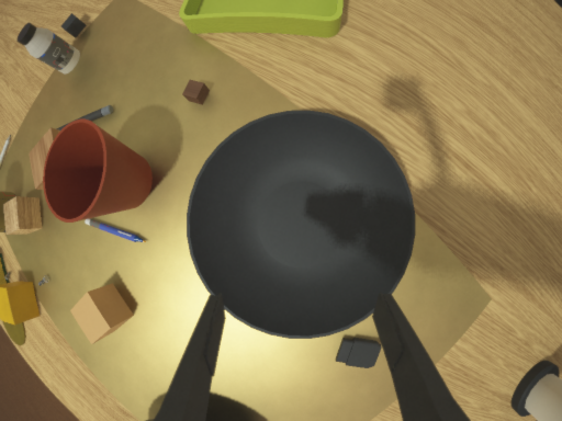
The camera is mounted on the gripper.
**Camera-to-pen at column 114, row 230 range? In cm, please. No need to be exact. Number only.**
26

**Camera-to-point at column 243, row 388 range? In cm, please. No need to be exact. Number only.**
25

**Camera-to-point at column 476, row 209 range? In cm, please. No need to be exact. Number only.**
24

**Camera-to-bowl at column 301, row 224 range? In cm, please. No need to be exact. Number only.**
25

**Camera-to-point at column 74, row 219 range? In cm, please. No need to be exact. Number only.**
18

